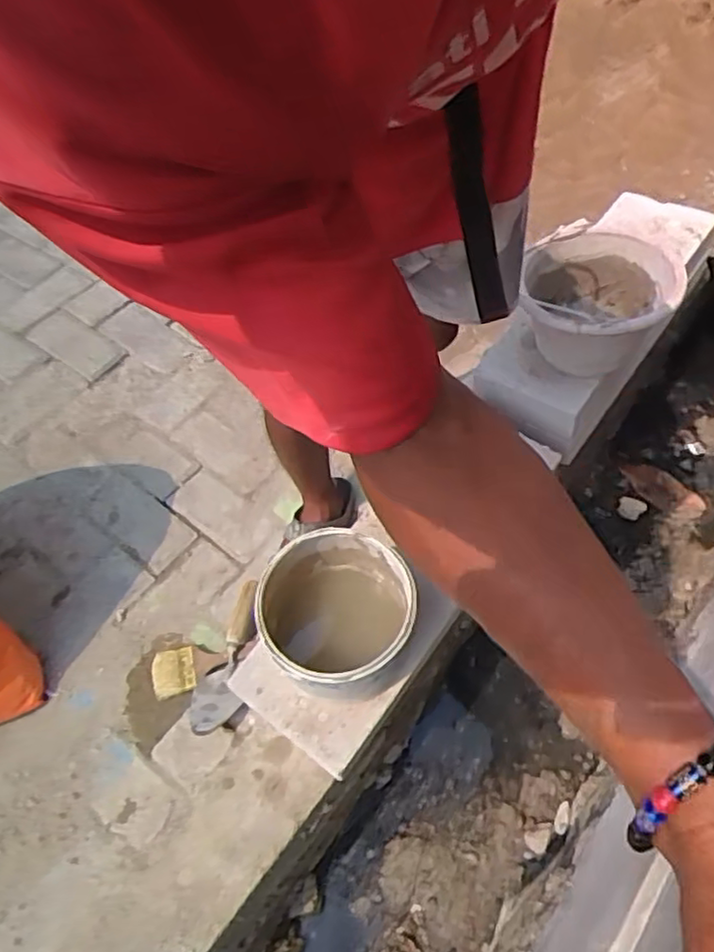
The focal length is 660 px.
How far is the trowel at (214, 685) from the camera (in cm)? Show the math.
Edges: (257, 584), (190, 726)
True span ≈ 24.9 cm
Span in pixels = √((257 − 190)² + (726 − 584)²) = 157 px
Distance from the camera = focal length × true span / span in pixels = 660 × 24.9 / 157 = 104.7 cm
